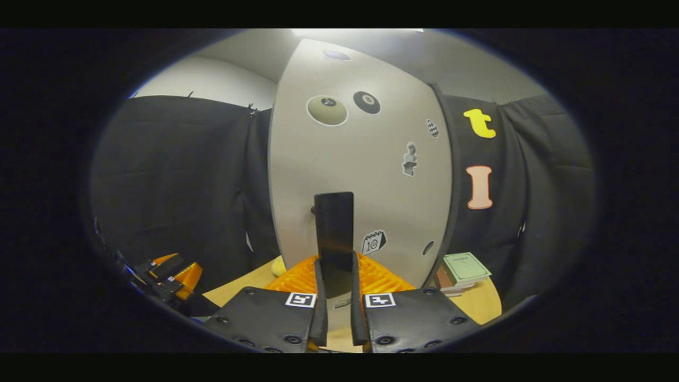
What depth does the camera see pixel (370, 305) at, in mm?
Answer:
Approximately 70 mm
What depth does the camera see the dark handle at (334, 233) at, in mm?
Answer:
Approximately 125 mm
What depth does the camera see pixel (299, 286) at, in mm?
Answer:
Approximately 94 mm
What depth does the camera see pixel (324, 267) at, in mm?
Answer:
Approximately 127 mm
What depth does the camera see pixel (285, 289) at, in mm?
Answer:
Approximately 90 mm
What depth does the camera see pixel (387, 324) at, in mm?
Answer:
Approximately 54 mm
